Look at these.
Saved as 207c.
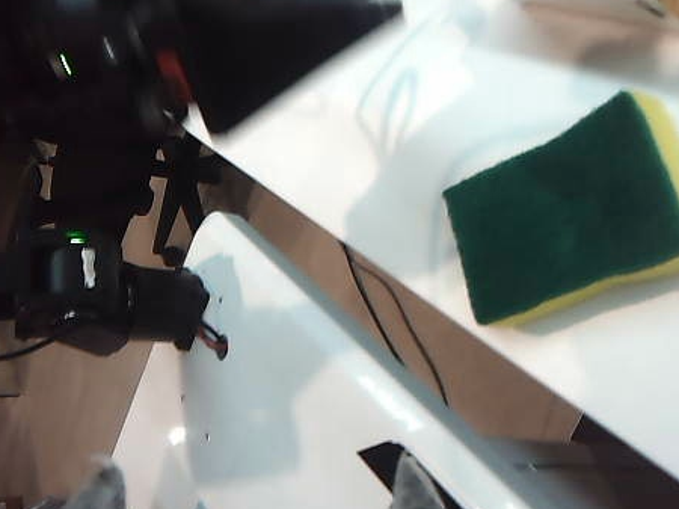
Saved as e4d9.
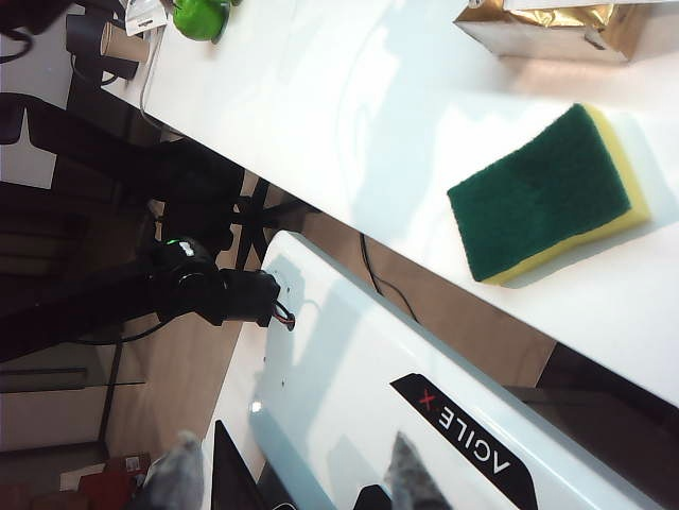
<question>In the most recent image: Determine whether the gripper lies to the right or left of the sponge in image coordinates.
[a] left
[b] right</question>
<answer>[a]</answer>
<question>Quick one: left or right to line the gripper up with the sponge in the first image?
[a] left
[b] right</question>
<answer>[b]</answer>
